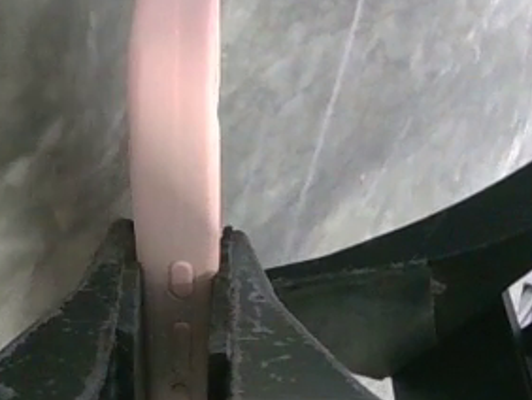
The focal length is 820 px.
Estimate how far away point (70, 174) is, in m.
0.184
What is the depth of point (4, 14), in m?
0.156
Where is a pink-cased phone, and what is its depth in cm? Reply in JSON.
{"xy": [176, 148], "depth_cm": 10.9}
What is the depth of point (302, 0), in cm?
25.2
